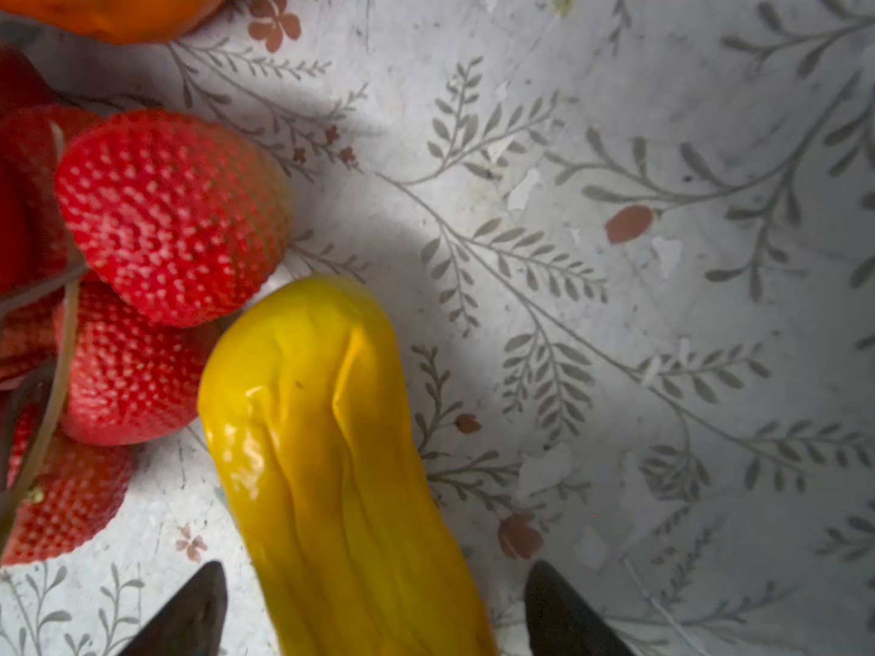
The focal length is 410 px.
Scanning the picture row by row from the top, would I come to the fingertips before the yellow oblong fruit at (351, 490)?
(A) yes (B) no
(B) no

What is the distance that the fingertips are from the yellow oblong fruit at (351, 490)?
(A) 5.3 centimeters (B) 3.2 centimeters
(B) 3.2 centimeters

